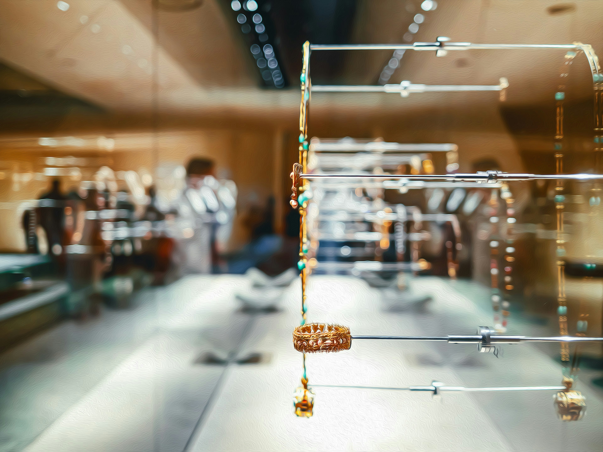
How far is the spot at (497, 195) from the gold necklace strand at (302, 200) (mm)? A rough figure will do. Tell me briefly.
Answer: Approximately 143 mm.
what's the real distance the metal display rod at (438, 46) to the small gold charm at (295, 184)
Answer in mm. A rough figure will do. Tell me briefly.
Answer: Roughly 94 mm in a straight line.
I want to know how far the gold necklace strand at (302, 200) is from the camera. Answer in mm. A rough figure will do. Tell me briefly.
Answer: It's 163 mm away.
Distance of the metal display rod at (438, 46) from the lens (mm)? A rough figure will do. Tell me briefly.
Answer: About 175 mm from the camera.
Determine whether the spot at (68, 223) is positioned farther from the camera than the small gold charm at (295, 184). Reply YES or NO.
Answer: YES
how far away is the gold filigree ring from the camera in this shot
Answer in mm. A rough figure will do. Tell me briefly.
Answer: Roughly 156 mm.
